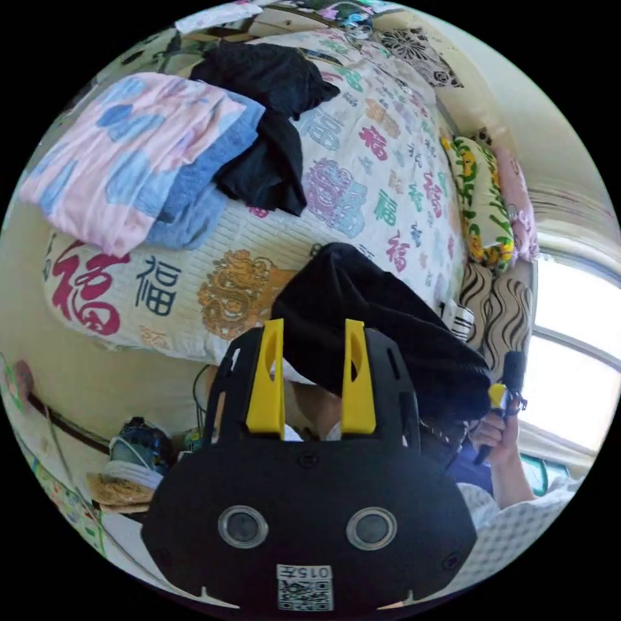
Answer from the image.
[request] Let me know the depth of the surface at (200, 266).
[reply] That's 25.8 cm.
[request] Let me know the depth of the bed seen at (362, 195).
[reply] That's 38.7 cm.
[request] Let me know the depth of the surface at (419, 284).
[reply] That's 58.7 cm.
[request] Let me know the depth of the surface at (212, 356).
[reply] That's 30.7 cm.
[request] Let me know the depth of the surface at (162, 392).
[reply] That's 63.0 cm.
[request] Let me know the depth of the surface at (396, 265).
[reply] That's 49.7 cm.
